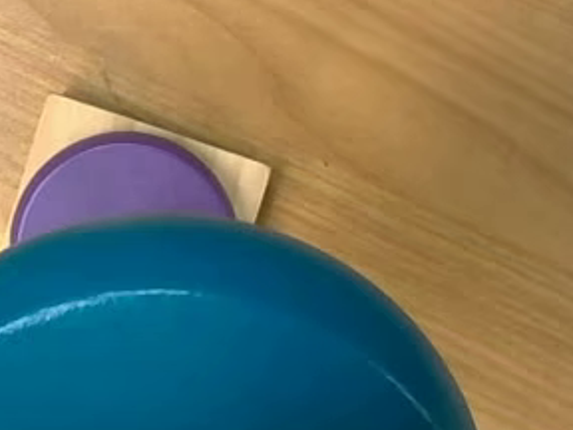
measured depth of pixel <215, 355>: 69 mm
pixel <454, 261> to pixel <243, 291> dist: 257 mm
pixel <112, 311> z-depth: 67 mm
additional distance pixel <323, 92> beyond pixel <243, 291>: 229 mm
